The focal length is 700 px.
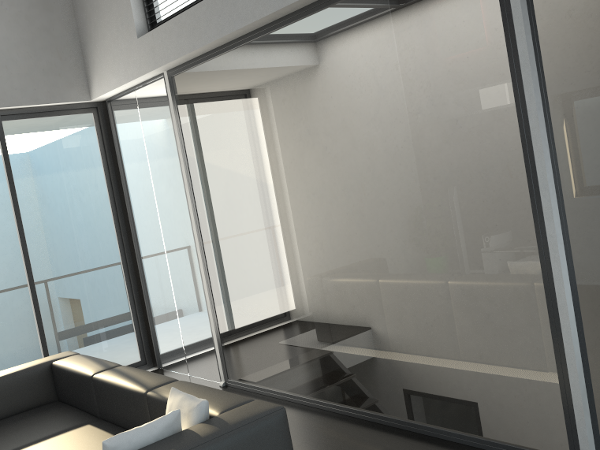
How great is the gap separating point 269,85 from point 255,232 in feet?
3.64

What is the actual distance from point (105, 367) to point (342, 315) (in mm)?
1580

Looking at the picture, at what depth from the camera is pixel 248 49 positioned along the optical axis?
487 cm

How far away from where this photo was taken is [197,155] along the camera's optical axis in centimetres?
565

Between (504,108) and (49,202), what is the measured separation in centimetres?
456

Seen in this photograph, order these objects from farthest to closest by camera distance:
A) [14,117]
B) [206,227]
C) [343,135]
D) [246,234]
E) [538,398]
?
[14,117] > [206,227] > [246,234] > [343,135] > [538,398]

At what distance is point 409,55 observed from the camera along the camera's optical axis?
3.79m

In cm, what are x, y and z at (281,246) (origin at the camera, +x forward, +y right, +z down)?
(501, -14, 15)

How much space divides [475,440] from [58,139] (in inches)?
183

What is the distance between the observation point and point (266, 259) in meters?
5.18

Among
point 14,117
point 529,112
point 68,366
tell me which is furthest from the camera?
point 14,117

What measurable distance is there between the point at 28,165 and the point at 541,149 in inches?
188

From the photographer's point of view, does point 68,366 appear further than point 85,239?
No

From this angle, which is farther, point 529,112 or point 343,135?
point 343,135

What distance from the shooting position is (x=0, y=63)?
615cm

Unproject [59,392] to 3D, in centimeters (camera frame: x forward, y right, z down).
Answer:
(494, -170, 118)

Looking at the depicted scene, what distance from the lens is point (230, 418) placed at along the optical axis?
10.2ft

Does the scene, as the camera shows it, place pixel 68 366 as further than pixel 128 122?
No

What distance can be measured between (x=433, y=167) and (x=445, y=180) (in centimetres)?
11

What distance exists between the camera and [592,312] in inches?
137

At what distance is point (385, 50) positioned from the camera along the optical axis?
12.8 feet

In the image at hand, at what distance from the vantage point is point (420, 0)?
366 centimetres

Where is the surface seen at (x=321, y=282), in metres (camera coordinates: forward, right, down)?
(4.74, 0.14, 0.39)
